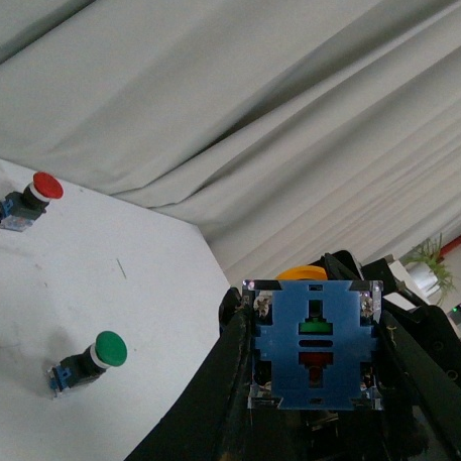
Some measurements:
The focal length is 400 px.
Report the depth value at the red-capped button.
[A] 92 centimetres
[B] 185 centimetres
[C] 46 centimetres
[C]
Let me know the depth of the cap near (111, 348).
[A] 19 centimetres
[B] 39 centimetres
[B]
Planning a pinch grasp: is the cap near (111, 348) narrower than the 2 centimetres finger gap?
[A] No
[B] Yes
[A]
